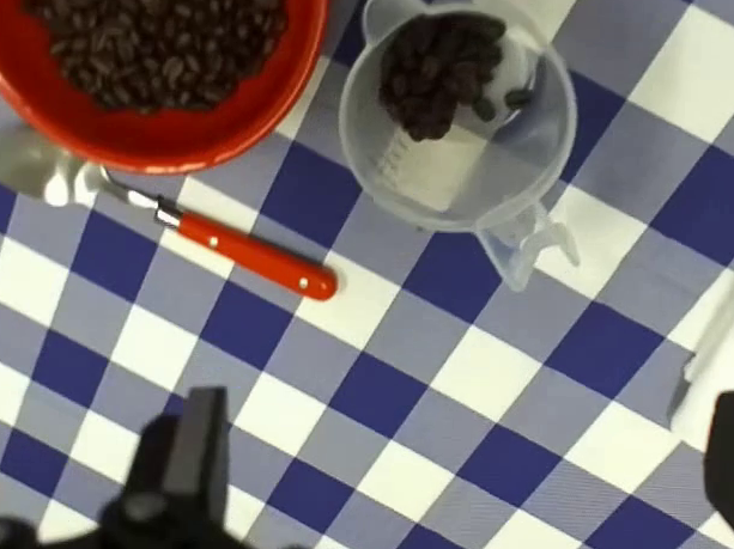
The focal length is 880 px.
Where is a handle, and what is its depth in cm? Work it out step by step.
Pixel: (264, 257)
Edges: (178, 224), (335, 290)
Span in the image = sqrt((335 - 178)^2 + (290 - 224)^2) = 170 px
Actual span ≈ 8.6 cm
Distance from the camera = focal length * actual span / span in the image = 880 * 8.6 / 170 = 44.5 cm
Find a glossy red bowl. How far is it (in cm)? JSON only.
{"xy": [173, 141], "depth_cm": 38.7}
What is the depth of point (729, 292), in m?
0.40
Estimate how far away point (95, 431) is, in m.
0.54
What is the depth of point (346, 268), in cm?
44.4
